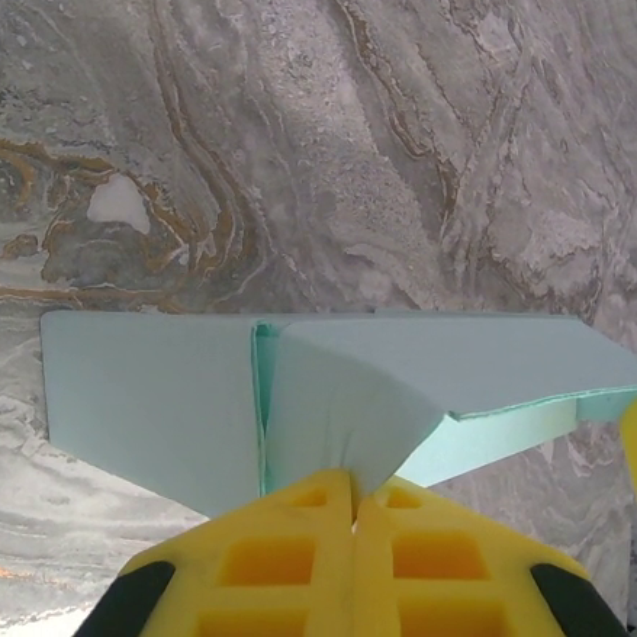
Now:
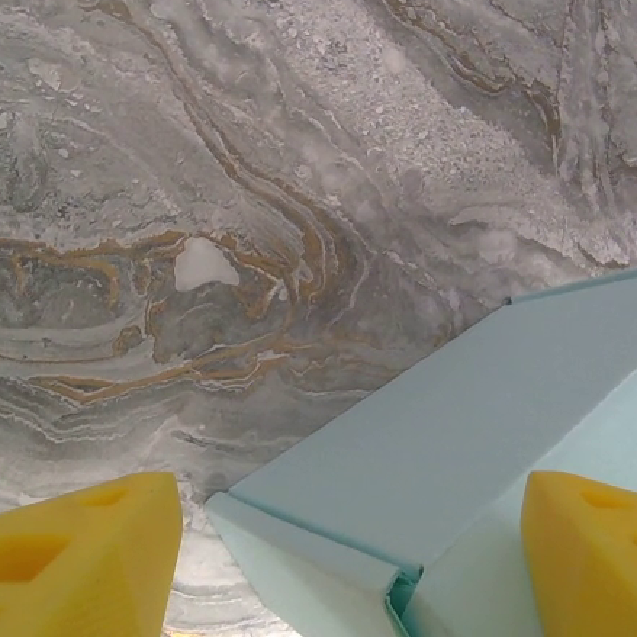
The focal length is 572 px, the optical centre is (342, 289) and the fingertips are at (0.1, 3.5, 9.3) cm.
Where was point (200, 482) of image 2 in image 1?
[45, 410]
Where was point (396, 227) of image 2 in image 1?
[300, 236]
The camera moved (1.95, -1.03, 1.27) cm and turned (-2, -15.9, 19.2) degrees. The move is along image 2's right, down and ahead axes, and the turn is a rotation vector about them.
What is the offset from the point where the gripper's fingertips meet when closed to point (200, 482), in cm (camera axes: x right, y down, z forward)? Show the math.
Same point in image 1: (45, 410)
Lens distortion: small
Corrected for the turn = (45, 410) rotated by (2, 15.9, -19.2) degrees = (270, 438)
Shift in x = 270 - 200 = 70 px
Pixels from centre = 270 - 342 = -72 px
Depth = (focal length · move right - pixels from centre · move ahead) / shift = (572 · 1.95 - (-72) · 1.27) / 70 = (1115.4 - (-91.44)) / 70 = 1206.84 / 70 = 17.2 cm
Right of the camera = (x - centre x) · depth / focal length = (200 - 342) · 17.2 / 572 = -4.3 cm
Down from the camera = (y - centre y) · depth / focal length = (482 - 289) · 17.2 / 572 = 5.8 cm
Offset = (right, down, depth) - fingertips = (-4.3, 5.8, 17.2) - (0.1, 3.5, 9.3) = (-4.4, 2.3, 7.9) cm
Between the fingers? no
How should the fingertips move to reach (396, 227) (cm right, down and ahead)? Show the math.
Same point in image 1: (300, 236)
Lens distortion: small
Corrected for the turn = (300, 236) rotated by (2, 15.9, -19.2) degrees = (439, 205)
Shift in x = 439 - 396 = 43 px
Pixels from centre = 439 - 342 = 97 px
Depth = (focal length · move right - pixels from centre · move ahead) / shift = (572 · 1.95 - 97 · 1.27) / 43 = (1115.4 - 123.19) / 43 = 992.21 / 43 = 23.1 cm
Right of the camera = (x - centre x) · depth / focal length = (396 - 342) · 23.1 / 572 = 2.2 cm
Down from the camera = (y - centre y) · depth / focal length = (227 - 289) · 23.1 / 572 = -2.5 cm
Offset = (right, down, depth) - fingertips = (2.2, -2.5, 23.1) - (0.1, 3.5, 9.3) = (2.1, -6.0, 13.8) cm
Between the fingers? no
